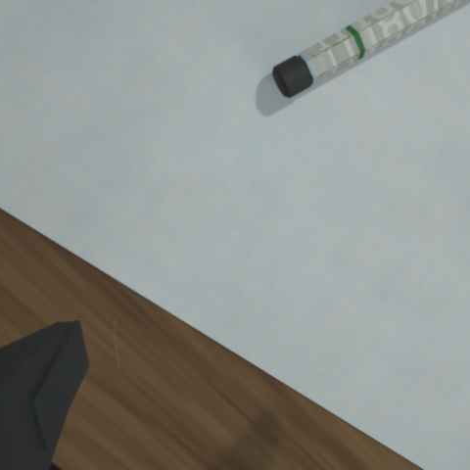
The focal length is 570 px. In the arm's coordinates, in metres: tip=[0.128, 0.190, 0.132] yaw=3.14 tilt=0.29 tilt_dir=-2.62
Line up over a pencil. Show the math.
Pencil: at (354, 42)
Spot straight below the gripper: (248, 259)
Error right in the image ≈ 0.032 m
Error up in the image ≈ 0.065 m
Image right, in the arm's axes = (cos(yaw), sin(yaw)) = (cos(3.14), sin(3.14)) = (-1.000, 0.002)
Image up, in the arm's axes = (-sin(yaw), cos(yaw)) = (-0.002, -1.000)
Move = error right × image right + error up × image up = 0.032 × (-1.000, 0.002) + 0.065 × (-0.002, -1.000) = (-0.032, -0.065) m
Target = tip + move = (0.128, 0.190) + (-0.032, -0.065) = (0.096, 0.125) m
Distance to move = √((-0.032)² + (-0.065)²) = 0.072 m
Lined up before moving (within 0.02 m)? 0.072 ≥ 0.02, so no
